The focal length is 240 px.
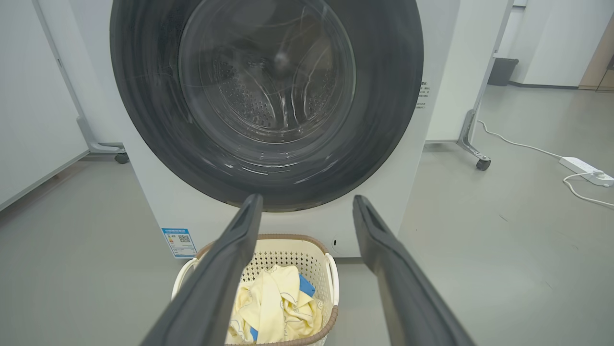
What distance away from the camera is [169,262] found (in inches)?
25.12

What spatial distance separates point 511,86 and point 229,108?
3.575 meters

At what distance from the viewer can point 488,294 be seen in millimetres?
549

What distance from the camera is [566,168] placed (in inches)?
41.19

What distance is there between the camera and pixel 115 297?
1.805ft

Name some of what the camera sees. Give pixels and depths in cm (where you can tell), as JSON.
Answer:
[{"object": "white power strip", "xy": [573, 164]}, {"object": "cream basket", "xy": [288, 250], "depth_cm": 54.3}, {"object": "white washing machine", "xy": [442, 56], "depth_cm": 36.6}, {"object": "pale yellow clothes", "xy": [273, 302], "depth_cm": 43.2}]

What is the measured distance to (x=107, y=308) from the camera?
52.5 centimetres

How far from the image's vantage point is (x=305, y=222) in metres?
0.546

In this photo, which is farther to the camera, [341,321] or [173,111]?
[341,321]

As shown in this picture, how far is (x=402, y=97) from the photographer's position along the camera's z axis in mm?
362

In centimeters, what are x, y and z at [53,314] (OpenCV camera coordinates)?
(-58.0, 33.7, 50.9)

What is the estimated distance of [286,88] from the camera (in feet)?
1.424

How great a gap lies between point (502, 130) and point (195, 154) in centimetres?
181.7

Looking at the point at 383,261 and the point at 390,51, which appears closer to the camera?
the point at 383,261

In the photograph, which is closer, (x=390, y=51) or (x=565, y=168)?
(x=390, y=51)

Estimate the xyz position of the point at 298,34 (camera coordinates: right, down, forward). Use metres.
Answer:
(-0.012, -0.211, 0.374)

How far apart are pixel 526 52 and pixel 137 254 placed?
406.7 centimetres

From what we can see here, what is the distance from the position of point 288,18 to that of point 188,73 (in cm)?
18.7
